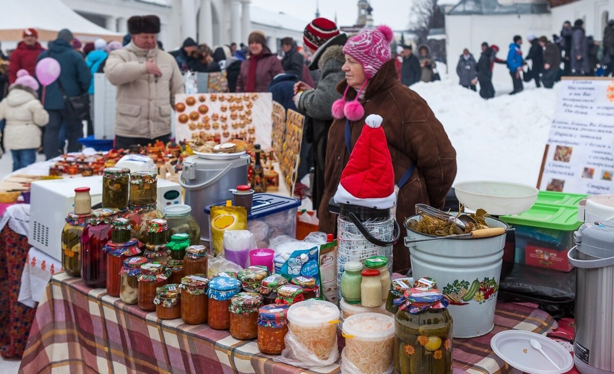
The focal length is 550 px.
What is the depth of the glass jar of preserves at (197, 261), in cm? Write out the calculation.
Opposite edges: (195, 244), (195, 275)
Actual span: about 10.1 cm
Span in the image = 275 - 244 = 31 px
Depth = focal length * actual span / span in the image = 550 * 10.1 / 31 = 179.2 cm
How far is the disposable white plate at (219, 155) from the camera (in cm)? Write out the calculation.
Opposite edges: (193, 153), (246, 154)
Actual span: about 23.9 cm
Span in the image = sqrt((246 - 193)^2 + (154 - 153)^2) = 53 px
Depth = focal length * actual span / span in the image = 550 * 23.9 / 53 = 248.0 cm
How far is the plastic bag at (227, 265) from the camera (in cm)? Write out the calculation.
Opposite edges: (207, 268), (242, 268)
Actual span: about 12.6 cm
Span in the image = 242 - 207 = 35 px
Depth = focal length * actual span / span in the image = 550 * 12.6 / 35 = 198.0 cm
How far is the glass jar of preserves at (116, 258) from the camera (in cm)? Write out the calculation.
Opposite edges: (130, 223), (107, 294)
Actual span: about 26.4 cm
Span in the image = sqrt((130 - 107)^2 + (294 - 223)^2) = 75 px
Depth = focal length * actual span / span in the image = 550 * 26.4 / 75 = 193.6 cm
